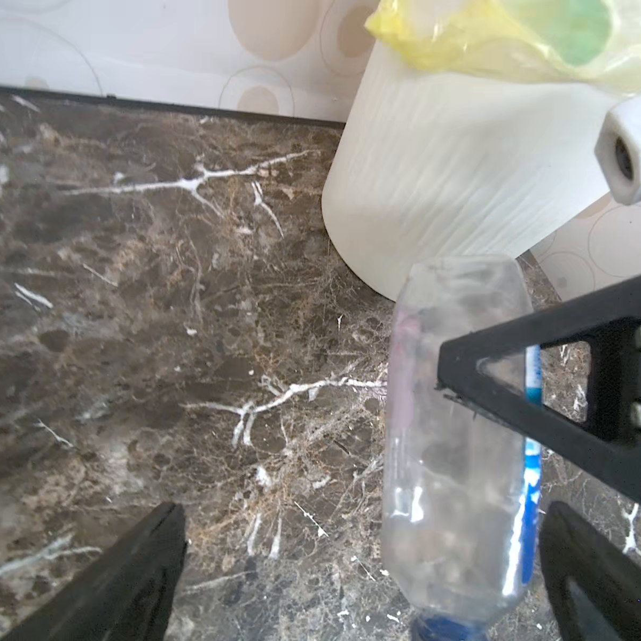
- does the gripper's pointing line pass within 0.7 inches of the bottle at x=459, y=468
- No
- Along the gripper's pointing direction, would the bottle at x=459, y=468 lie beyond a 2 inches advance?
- No
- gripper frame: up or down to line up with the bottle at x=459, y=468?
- Down
